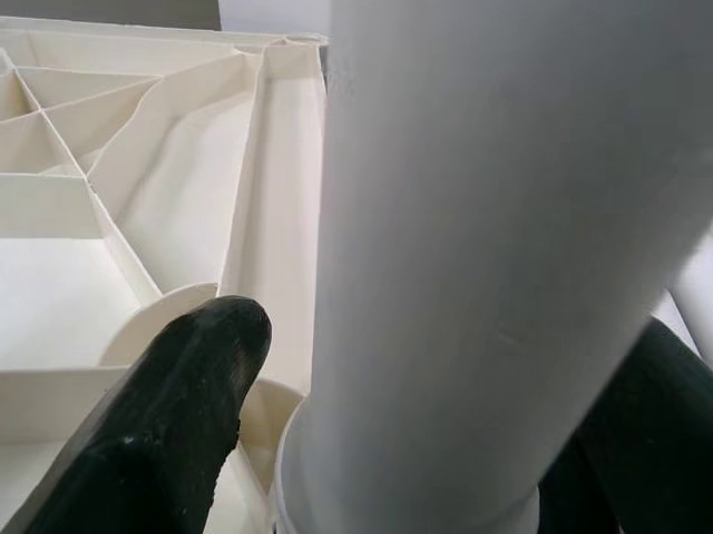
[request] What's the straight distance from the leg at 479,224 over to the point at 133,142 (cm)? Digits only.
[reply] 28.7
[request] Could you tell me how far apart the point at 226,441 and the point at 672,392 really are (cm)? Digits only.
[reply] 6.6
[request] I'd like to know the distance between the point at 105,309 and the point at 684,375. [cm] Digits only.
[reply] 18.3
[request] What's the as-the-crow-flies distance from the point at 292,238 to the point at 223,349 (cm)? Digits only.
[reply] 17.0
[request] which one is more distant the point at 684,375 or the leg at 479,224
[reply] point at 684,375
